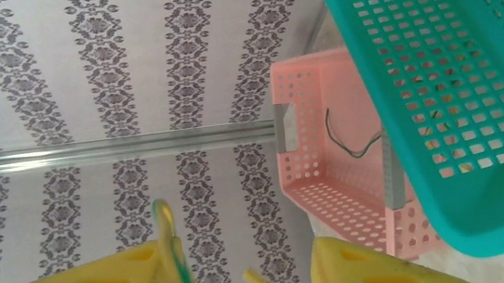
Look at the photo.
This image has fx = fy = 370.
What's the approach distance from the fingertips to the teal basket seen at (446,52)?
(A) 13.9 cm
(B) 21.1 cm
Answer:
(B)
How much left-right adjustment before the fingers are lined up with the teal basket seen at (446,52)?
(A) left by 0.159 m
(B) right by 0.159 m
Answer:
(B)
